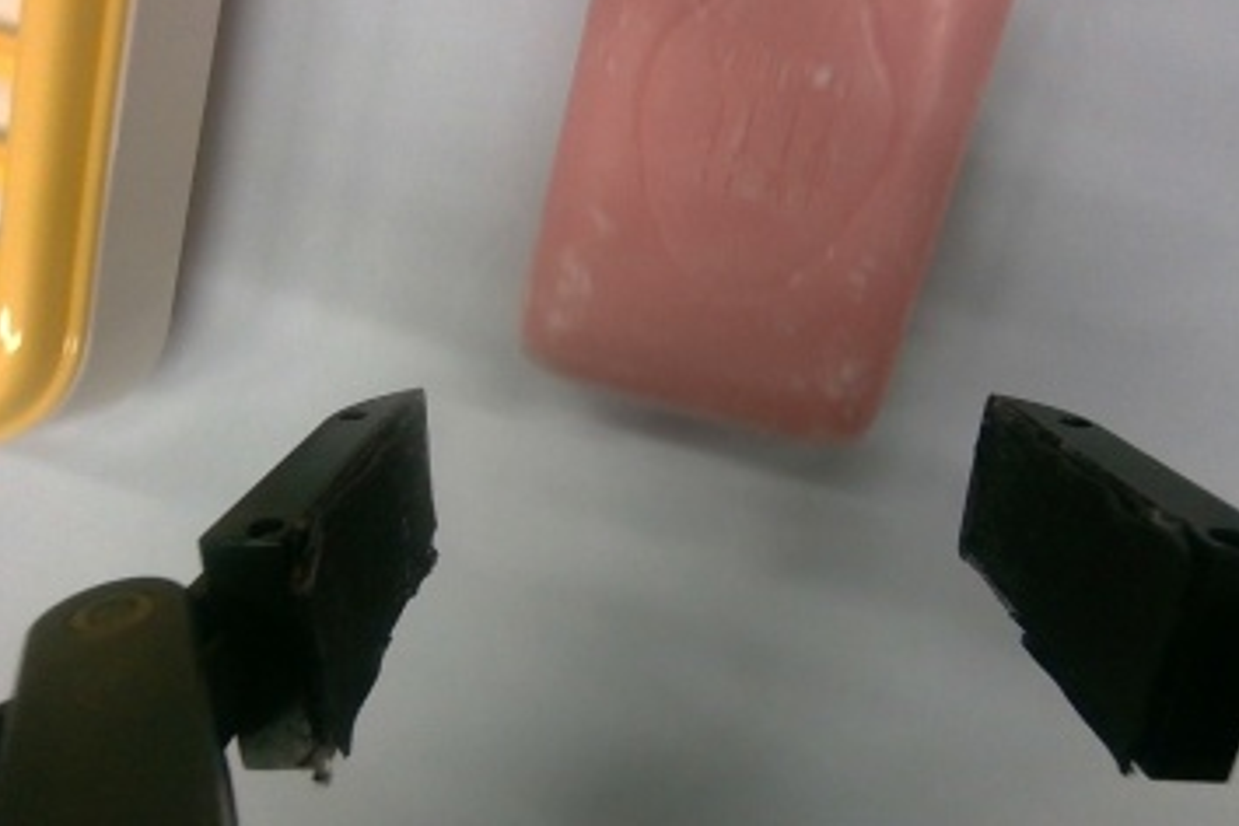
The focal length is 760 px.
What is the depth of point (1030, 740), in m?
0.14
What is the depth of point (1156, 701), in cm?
6.6
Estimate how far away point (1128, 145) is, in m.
0.12
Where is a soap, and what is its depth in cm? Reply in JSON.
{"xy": [768, 197], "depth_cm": 9.7}
